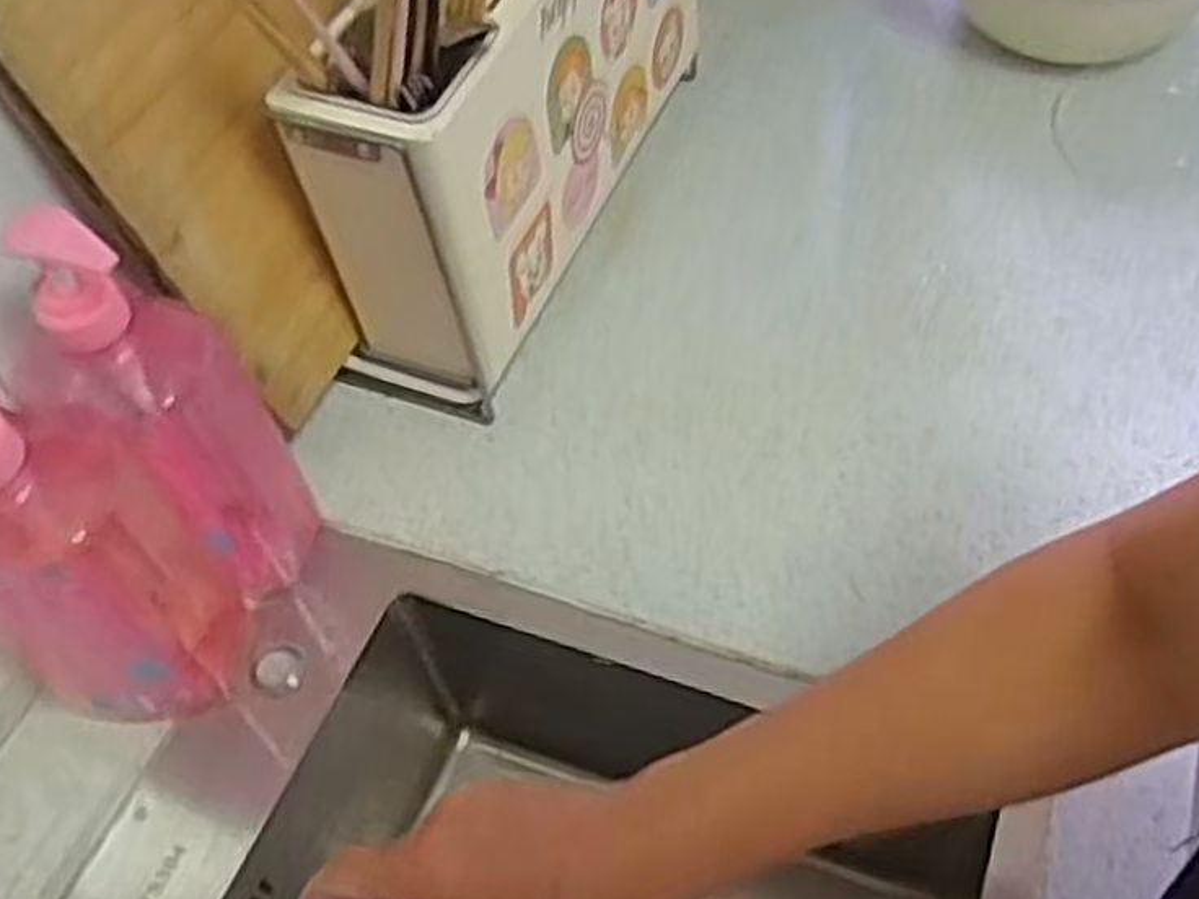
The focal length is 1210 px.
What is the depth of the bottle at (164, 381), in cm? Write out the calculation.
Edge pixels: (5, 248), (320, 524)
Real span ≈ 21.0 cm
Span in pixels = sqrt((320 - 5)^2 + (524 - 248)^2) = 419 px
Depth = focal length * real span / span in pixels = 1210 * 21.0 / 419 = 60.6 cm
